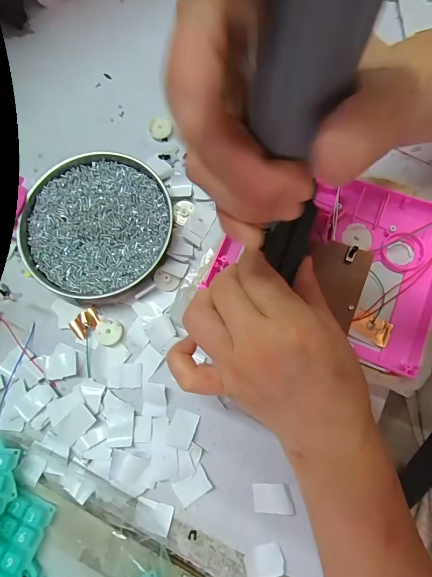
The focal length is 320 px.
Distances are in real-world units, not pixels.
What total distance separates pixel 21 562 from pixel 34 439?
0.08 m

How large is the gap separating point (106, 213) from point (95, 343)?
0.12 metres

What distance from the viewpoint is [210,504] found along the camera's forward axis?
9.77 inches

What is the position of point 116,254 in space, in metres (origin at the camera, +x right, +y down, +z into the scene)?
(-0.090, -0.030, 0.288)

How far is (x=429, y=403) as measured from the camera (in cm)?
30.3

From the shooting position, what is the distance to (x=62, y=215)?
11.37 inches

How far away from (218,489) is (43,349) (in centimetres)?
18.9

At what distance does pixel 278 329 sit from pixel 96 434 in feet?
0.61

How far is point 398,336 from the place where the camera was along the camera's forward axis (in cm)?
23.7

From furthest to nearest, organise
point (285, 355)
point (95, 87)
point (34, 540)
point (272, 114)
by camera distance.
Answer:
point (95, 87) → point (34, 540) → point (285, 355) → point (272, 114)

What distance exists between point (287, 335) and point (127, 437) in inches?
6.63

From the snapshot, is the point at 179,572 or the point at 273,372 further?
the point at 179,572

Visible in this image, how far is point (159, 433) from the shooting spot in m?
0.26

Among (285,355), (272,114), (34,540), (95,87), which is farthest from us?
(95,87)

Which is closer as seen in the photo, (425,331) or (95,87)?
(425,331)

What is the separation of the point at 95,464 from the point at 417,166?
37.5cm

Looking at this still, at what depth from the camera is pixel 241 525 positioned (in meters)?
0.24

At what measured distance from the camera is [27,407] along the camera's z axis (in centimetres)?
26.4

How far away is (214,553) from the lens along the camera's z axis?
241 mm

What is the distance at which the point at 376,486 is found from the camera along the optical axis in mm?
171

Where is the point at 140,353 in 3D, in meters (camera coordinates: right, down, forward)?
(-0.066, 0.056, 0.277)

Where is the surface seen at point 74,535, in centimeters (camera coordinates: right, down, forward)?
(-10.8, 18.8, 24.3)

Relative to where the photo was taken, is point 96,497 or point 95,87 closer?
point 96,497
